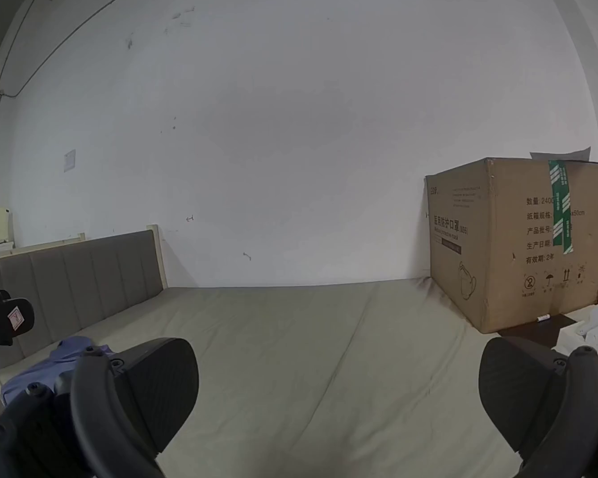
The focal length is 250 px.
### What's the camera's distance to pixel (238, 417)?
0.430 m

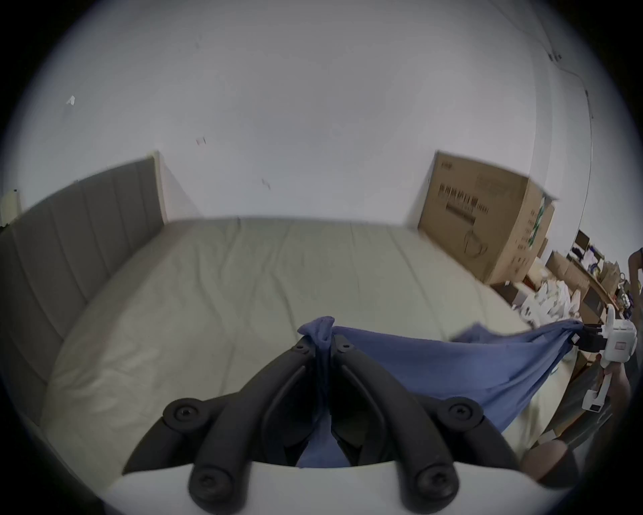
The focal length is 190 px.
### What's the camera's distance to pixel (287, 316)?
0.435 m

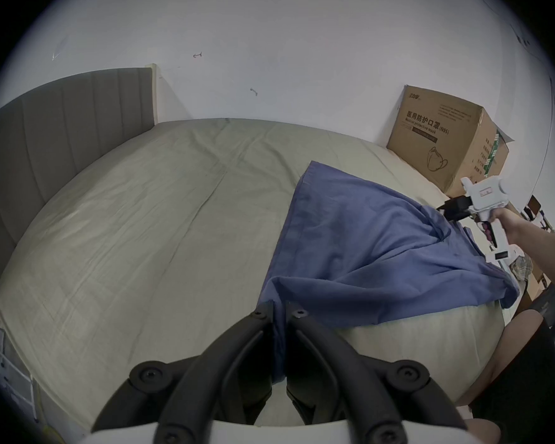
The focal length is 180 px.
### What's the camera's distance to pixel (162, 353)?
0.106 m

